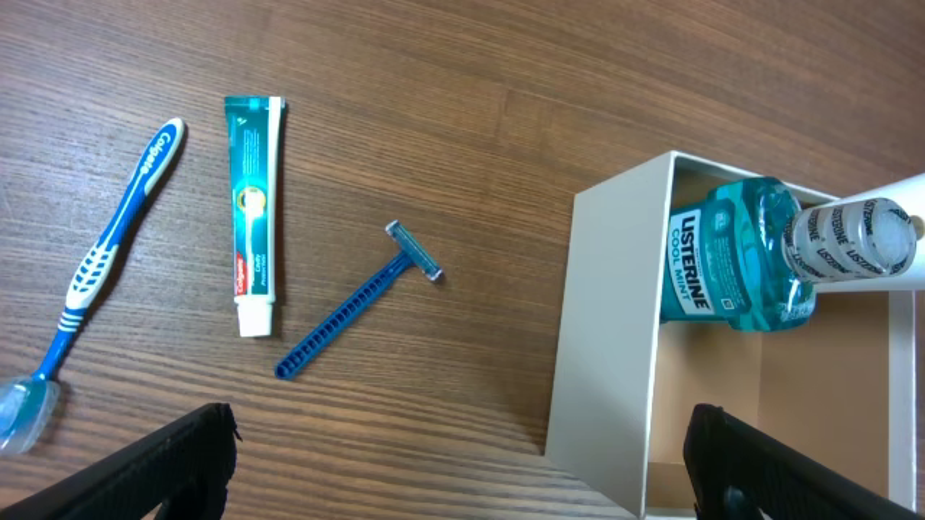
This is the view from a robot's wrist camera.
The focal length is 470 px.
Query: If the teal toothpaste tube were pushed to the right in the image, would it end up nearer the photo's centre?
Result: yes
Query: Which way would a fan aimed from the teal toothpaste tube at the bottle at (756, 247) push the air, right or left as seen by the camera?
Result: right
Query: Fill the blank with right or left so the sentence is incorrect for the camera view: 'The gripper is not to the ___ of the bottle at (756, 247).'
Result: left
